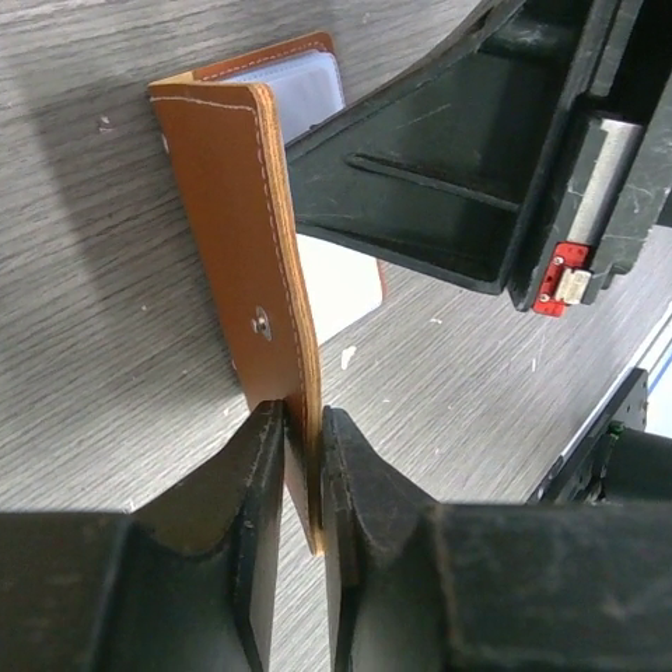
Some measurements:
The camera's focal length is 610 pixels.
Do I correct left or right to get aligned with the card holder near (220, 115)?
left

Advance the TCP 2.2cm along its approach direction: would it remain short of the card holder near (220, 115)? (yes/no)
yes

